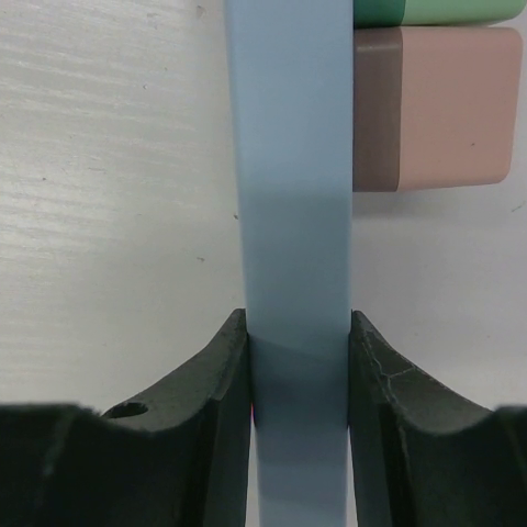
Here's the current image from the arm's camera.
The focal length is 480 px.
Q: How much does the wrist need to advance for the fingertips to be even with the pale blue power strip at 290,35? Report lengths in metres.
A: 0.014 metres.
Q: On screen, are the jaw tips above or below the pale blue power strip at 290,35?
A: Below.
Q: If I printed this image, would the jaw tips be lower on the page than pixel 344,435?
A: No.
